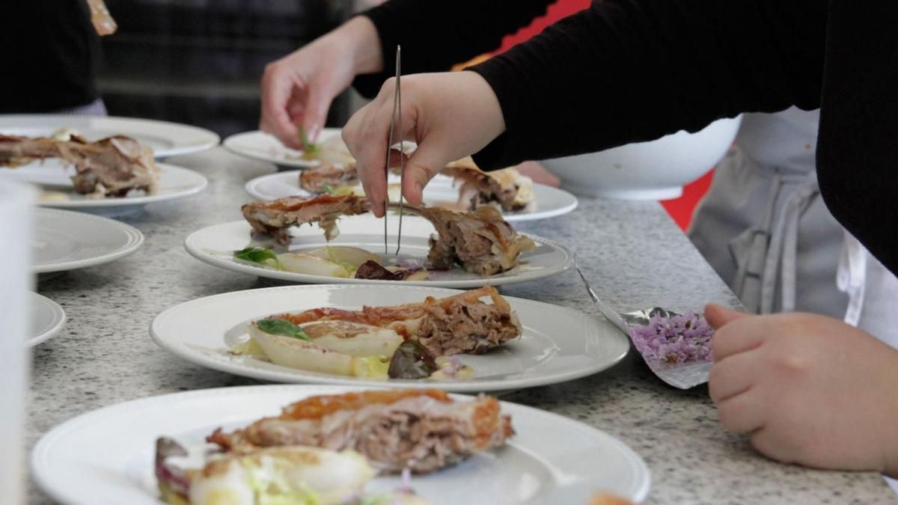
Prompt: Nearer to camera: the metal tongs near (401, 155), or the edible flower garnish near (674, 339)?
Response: the edible flower garnish

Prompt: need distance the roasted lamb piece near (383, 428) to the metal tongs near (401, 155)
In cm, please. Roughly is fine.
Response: 38 cm

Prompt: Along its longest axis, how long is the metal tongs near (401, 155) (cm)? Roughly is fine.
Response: 13 cm

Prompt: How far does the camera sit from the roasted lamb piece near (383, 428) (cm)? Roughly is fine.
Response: 74 cm

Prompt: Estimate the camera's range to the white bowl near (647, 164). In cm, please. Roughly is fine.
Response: 152 cm

